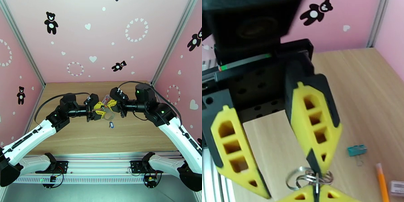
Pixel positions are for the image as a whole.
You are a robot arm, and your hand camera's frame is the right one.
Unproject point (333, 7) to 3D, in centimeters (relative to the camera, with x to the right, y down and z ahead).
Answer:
(12.6, -40.3, 74.2)

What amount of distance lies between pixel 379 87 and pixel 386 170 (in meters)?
0.339

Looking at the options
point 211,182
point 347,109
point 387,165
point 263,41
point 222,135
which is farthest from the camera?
point 347,109

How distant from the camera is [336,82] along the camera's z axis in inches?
27.02

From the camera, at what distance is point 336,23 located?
2.649 ft

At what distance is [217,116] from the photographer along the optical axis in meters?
0.112

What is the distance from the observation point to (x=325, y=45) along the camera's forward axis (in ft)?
2.905

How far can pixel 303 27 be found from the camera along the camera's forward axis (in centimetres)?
77.8

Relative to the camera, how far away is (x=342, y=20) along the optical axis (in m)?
0.805

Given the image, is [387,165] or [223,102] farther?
[387,165]

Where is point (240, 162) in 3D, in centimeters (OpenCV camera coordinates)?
(-4.1, 3.9, 11.3)

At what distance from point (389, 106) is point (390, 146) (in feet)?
0.545

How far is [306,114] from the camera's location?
0.125 metres

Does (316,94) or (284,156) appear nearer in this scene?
(316,94)

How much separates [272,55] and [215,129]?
68 millimetres

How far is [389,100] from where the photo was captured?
2.128 ft

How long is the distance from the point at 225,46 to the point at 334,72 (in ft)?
2.184
